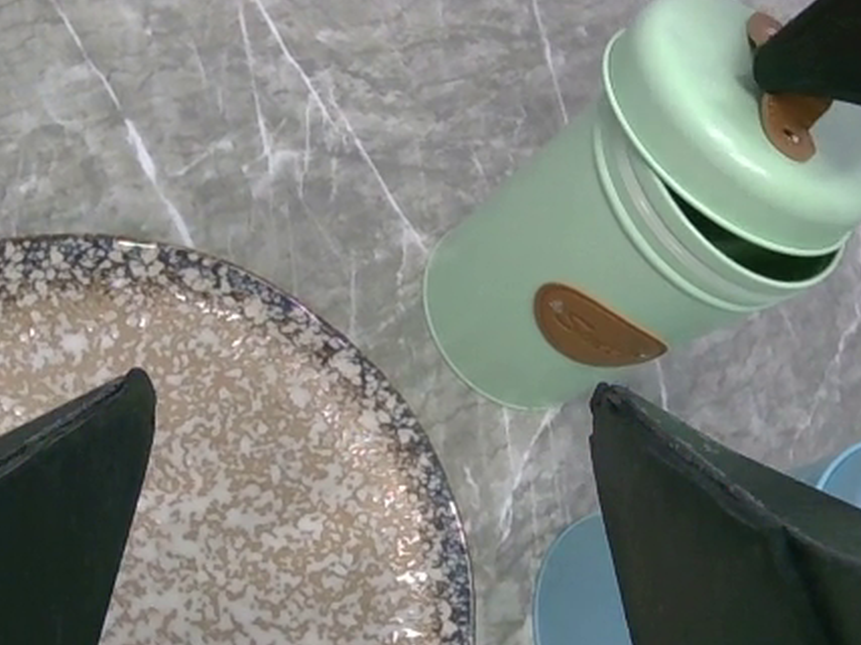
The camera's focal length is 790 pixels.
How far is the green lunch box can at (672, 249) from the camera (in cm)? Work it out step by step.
Real span ≈ 9.9 cm
Edges: (547, 146), (749, 313)
Span in pixels = √((749 - 547)² + (313 - 146)²) = 262 px
Distance = focal length × real span / span in pixels = 790 × 9.9 / 262 = 29.9 cm
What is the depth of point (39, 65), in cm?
34.7
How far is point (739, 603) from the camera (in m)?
0.084
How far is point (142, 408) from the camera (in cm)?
14.5
